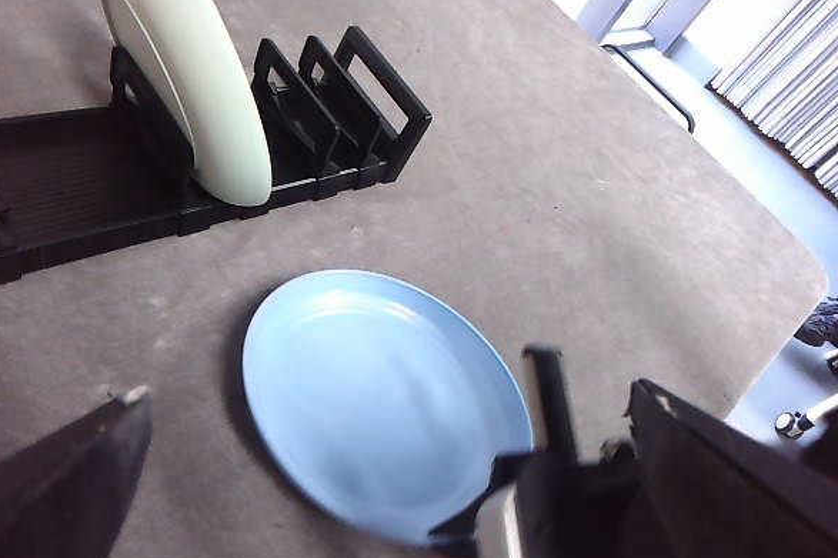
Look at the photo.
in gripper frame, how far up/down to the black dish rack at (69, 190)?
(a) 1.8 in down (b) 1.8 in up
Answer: a
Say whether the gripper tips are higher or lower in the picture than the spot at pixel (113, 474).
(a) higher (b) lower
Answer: a
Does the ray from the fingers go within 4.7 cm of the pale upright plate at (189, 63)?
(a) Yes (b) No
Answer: b
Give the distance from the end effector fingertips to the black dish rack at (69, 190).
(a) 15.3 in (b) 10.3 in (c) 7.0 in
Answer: a
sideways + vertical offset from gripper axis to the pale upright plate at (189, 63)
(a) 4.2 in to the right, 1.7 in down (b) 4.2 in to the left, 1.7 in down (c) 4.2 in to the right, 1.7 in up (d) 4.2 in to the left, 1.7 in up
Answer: d
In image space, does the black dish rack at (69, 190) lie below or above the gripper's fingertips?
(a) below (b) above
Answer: b
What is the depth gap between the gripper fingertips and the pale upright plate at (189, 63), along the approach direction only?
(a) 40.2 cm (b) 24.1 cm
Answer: b
